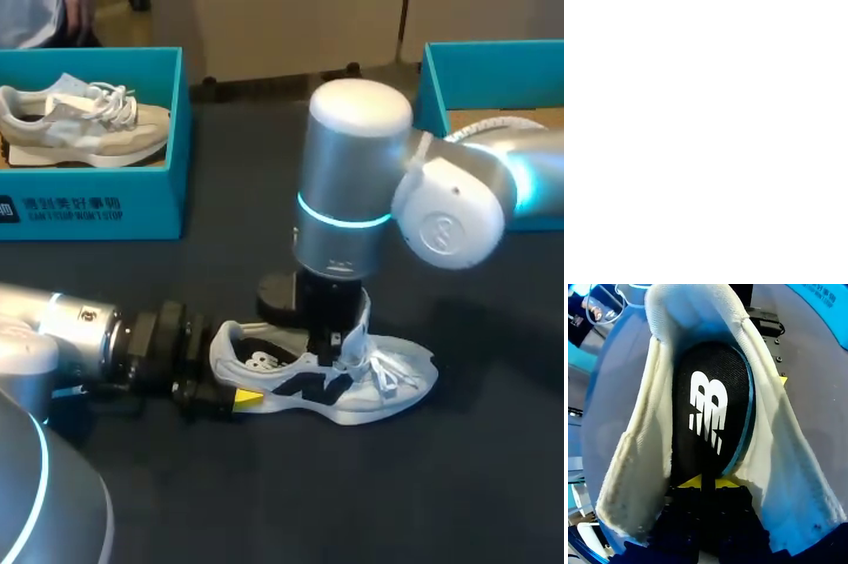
Query: How far apart are the spot at [807, 439] and the spot at [604, 394] in real space, point to point, in m?
Result: 0.361
Query: Who is nearer to the camera, the spot at [615, 349] or the spot at [760, 326]?
Result: spot at [760, 326]
Query: Say whether the spot at [655, 357] sits closer to the lens than the spot at [807, 439] does. True or false?
Result: True
Query: So how far away from us is the spot at [633, 372] in this picture, in m?
Result: 0.180
Query: Which is the far one, the spot at [604, 394] or the spot at [800, 369]?
Result: spot at [604, 394]
Query: How far apart are the spot at [760, 326] and the spot at [615, 349] in real space, point to point, in m?
Result: 0.336
